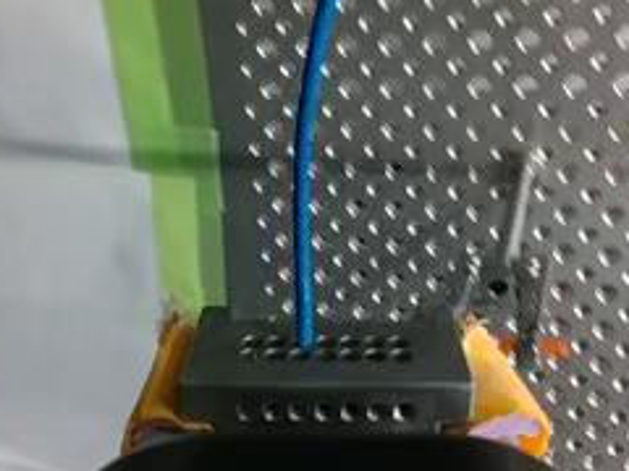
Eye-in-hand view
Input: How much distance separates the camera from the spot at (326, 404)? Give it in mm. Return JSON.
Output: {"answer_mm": 110}
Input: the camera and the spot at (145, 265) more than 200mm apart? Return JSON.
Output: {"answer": true}
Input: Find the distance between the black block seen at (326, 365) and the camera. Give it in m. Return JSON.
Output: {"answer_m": 0.113}
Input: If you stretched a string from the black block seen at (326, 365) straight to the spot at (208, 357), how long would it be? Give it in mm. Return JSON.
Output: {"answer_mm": 18}
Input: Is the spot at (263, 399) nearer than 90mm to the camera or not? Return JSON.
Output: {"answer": false}
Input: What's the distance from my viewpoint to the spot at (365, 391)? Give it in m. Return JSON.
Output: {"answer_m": 0.109}
